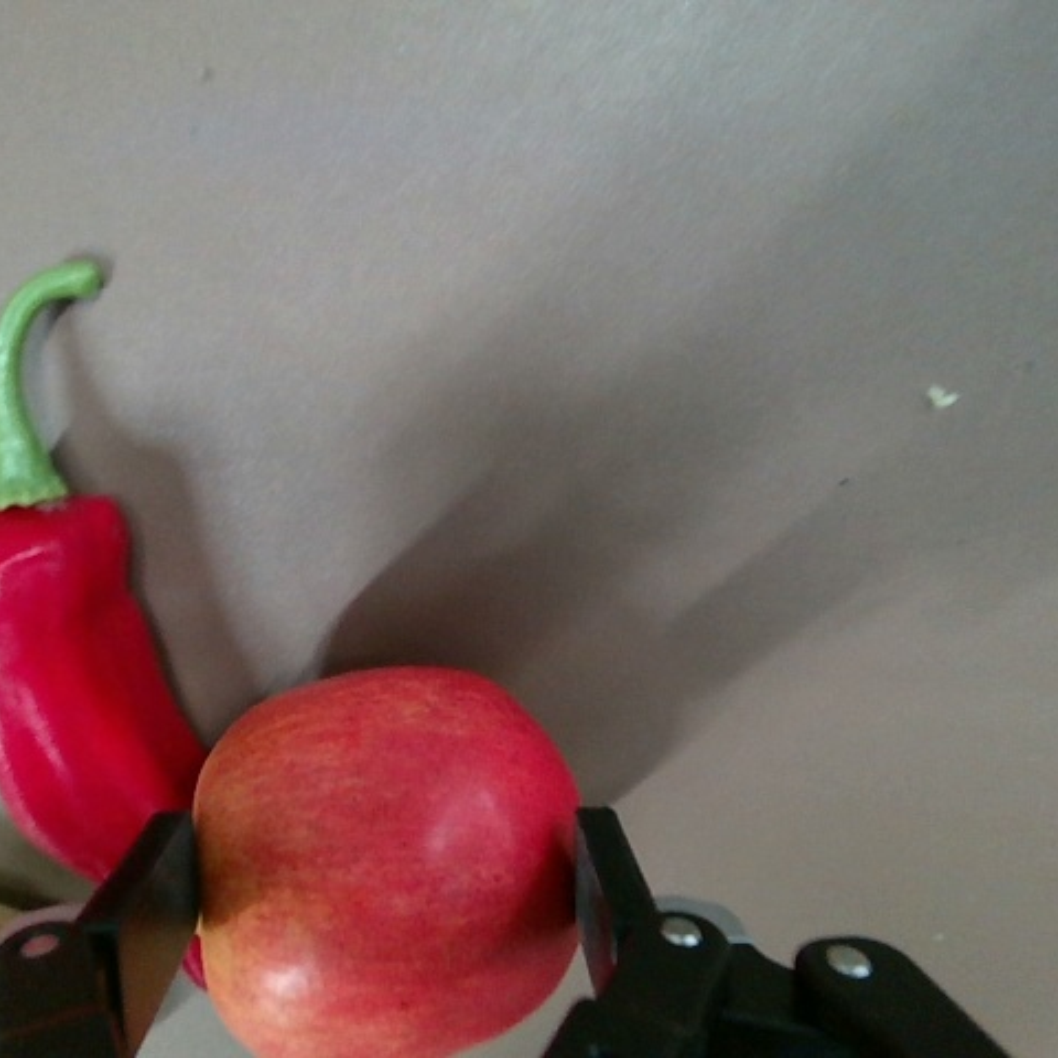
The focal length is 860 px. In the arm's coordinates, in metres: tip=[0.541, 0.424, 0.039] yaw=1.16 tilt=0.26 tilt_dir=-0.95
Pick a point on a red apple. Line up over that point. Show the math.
Red apple: at (386, 854)
Spot straight below the gripper: (385, 842)
Error right in the picture ≈ 0.005 m
Error up in the picture ≈ 0.016 m
Picture right, in the arm's axes = (cos(yaw), sin(yaw)) = (cos(1.16), sin(1.16)) = (0.399, 0.917)
Picture up, in the arm's axes = (-sin(yaw), cos(yaw)) = (-0.917, 0.399)
Move = error right · picture right + error up · picture up = 0.005 · (0.399, 0.917) + 0.016 · (-0.917, 0.399) = (-0.013, 0.011) m
Goal = tip + move = (0.541, 0.424) + (-0.013, 0.011) = (0.528, 0.435) m
Distance to move = √((-0.013)² + 0.011²) = 0.017 m
Lined up before the move (within 0.02 m)? 0.017 < 0.02, so yes
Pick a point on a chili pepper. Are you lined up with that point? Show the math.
Chili pepper: at (51, 662)
Spot straight below the gripper: (385, 842)
Error right in the picture ≈ -0.064 m
Error up in the picture ≈ 0.034 m
Picture right, in the arm's axes = (cos(yaw), sin(yaw)) = (cos(1.16), sin(1.16)) = (0.399, 0.917)
Picture up, in the arm's axes = (-sin(yaw), cos(yaw)) = (-0.917, 0.399)
Move = error right · picture right + error up · picture up = -0.064 · (0.399, 0.917) + 0.034 · (-0.917, 0.399) = (-0.057, -0.045) m
Goal = tip + move = (0.541, 0.424) + (-0.057, -0.045) = (0.484, 0.379) m
Distance to move = √((-0.057)² + (-0.045)²) = 0.073 m
Lined up (within 0.02 m)? 0.073 ≥ 0.02, so no
